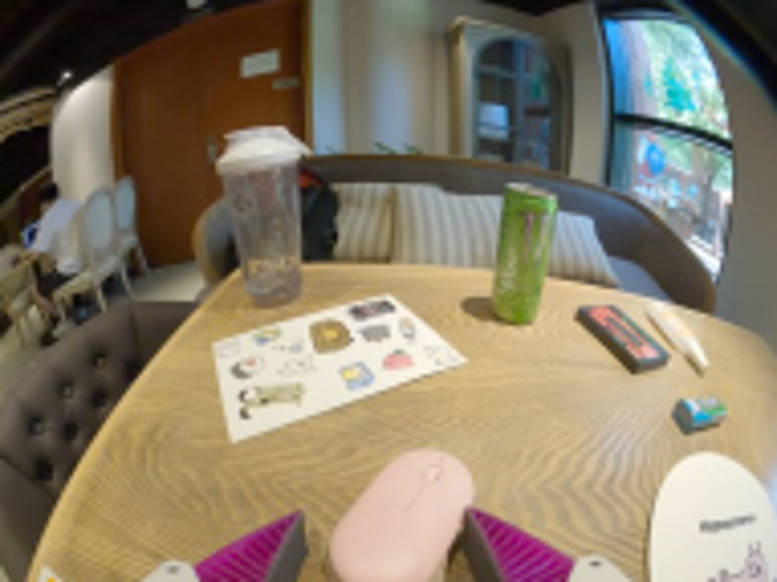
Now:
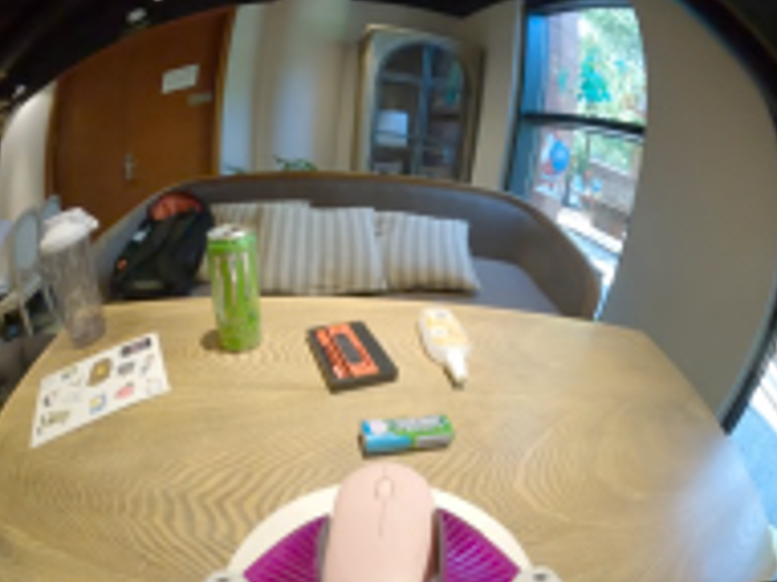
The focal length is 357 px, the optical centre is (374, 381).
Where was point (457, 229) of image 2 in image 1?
[587, 224]
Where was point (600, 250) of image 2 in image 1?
[706, 255]
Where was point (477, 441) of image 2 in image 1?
[729, 419]
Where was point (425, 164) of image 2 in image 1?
[526, 158]
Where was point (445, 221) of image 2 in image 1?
[575, 216]
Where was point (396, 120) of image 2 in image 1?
[495, 112]
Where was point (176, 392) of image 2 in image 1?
[477, 365]
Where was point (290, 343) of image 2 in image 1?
[564, 321]
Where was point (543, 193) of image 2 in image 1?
[642, 194]
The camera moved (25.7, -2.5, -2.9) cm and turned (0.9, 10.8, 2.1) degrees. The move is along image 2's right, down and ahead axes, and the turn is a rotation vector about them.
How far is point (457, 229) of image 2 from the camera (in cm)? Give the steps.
Match in image 1: (587, 224)
Lens distortion: too large to triangulate
Depth by eye ≈ 125.0 cm
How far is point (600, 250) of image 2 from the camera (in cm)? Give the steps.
Match in image 1: (706, 255)
Lens distortion: too large to triangulate
Depth by eye ≈ 135.0 cm
